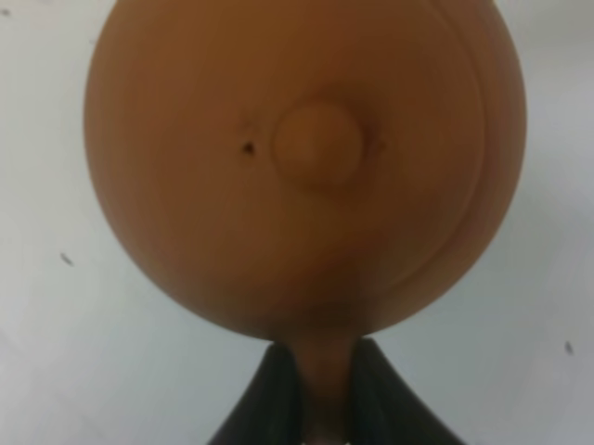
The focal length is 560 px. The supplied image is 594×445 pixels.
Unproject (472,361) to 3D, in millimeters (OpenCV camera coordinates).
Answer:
(74, 56, 234)

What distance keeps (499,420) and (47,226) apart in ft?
0.650

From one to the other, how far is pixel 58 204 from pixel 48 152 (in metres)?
0.020

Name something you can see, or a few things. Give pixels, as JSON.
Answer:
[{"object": "teapot", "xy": [306, 158]}]

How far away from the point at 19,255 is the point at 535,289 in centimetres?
20.5

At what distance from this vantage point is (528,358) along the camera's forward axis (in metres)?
0.235

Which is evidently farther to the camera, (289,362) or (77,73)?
(77,73)

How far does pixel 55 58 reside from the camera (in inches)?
8.17

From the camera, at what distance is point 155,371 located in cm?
22.3

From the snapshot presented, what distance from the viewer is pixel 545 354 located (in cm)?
23.6

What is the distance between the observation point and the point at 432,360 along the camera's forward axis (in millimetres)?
233

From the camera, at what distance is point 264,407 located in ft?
0.293

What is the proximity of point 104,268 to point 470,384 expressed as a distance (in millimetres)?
155

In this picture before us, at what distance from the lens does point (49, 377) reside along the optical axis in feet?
0.719

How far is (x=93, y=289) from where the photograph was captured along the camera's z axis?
21.7 cm

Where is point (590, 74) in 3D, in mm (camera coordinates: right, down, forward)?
(119, -61, 227)

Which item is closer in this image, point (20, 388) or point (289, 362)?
point (289, 362)
